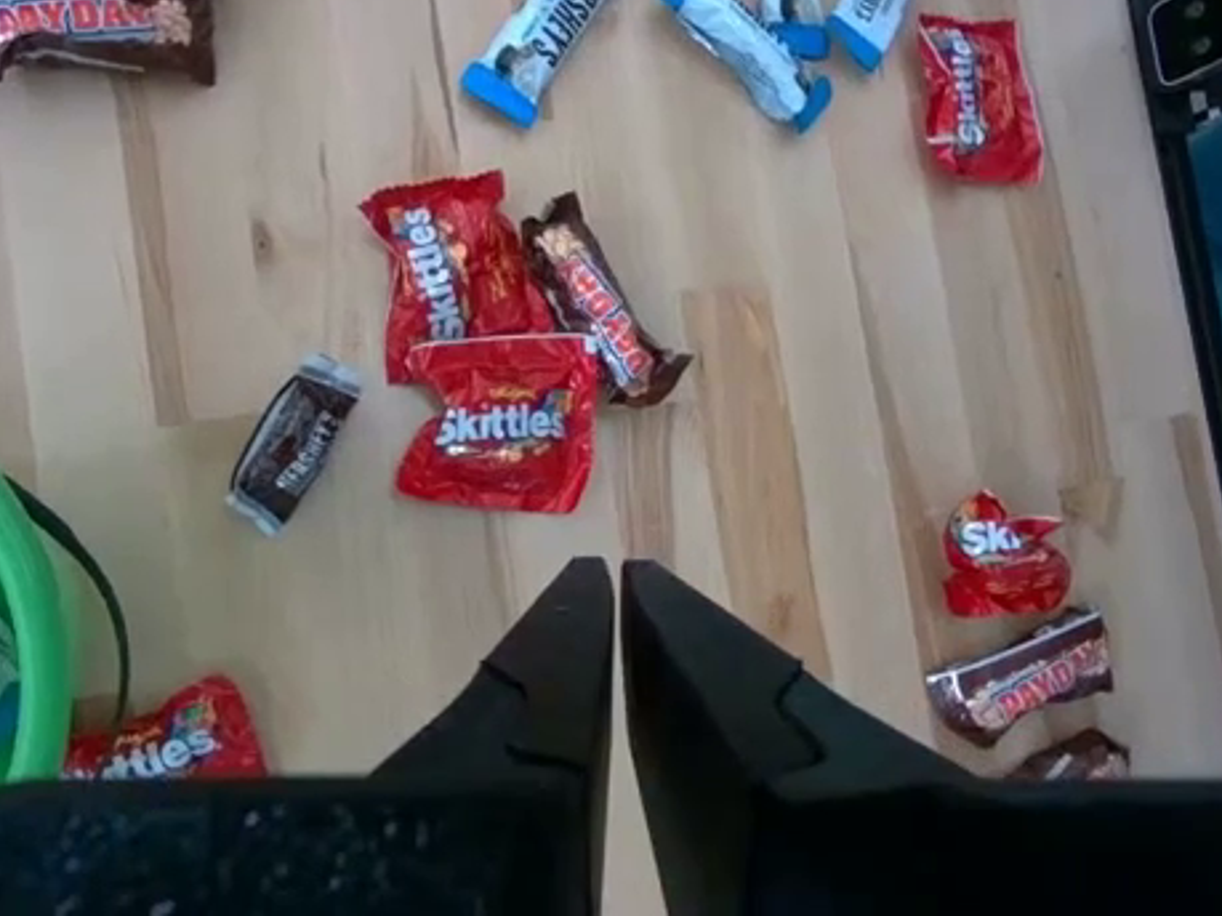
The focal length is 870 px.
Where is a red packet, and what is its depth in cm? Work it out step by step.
Position in the image: (986, 126)
Opposite edges: (974, 25), (989, 182)
Size in pixels = sqrt((989 - 974)^2 + (182 - 25)^2) = 158 px
Actual size: about 7.7 cm
Depth = focal length * actual size / size in pixels = 870 * 7.7 / 158 = 42.4 cm
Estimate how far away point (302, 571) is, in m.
0.335
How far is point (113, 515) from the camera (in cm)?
32.2
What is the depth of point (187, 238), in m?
0.336
